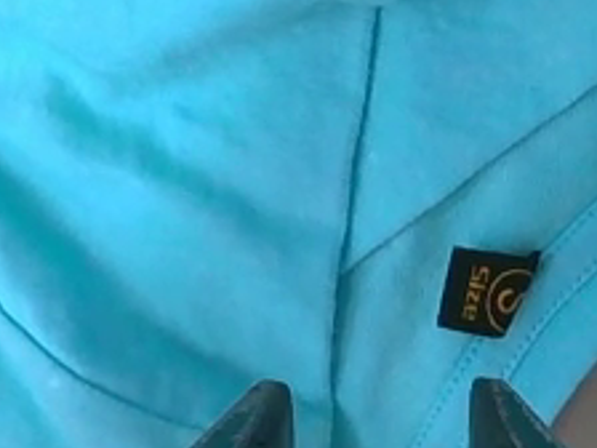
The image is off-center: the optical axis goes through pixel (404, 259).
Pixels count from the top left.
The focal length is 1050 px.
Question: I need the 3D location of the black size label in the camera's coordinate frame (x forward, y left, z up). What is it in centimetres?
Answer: (20.0, -1.6, -0.6)

